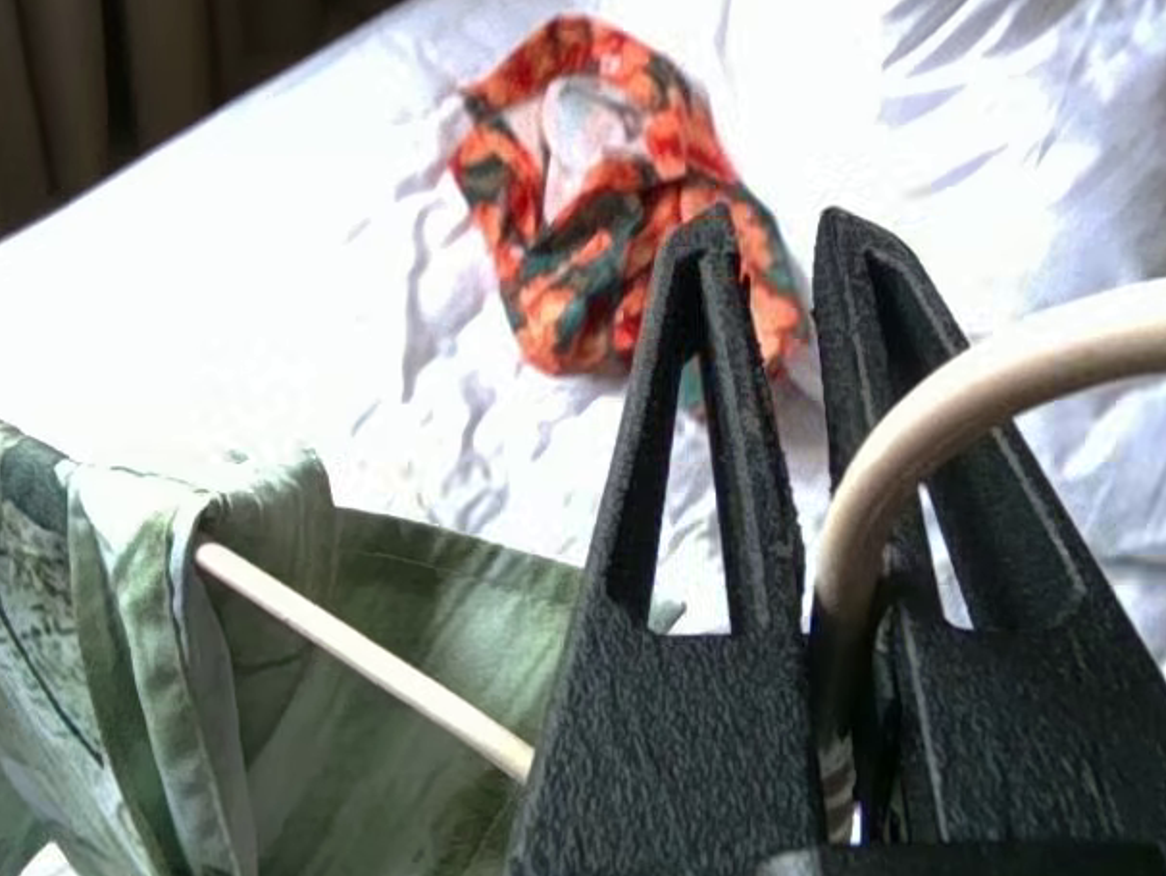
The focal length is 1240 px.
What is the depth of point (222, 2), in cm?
185.5
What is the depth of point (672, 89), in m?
1.135
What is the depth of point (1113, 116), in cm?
95.0
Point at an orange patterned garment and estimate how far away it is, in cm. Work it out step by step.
Pixel: (595, 164)
Opposite edges: (495, 260), (734, 169)
Apparent span = √((734 - 495)² + (260 - 169)²) = 256 px
True span ≈ 22.6 cm
Distance from the camera = focal length × true span / apparent span = 1240 × 22.6 / 256 = 109.5 cm
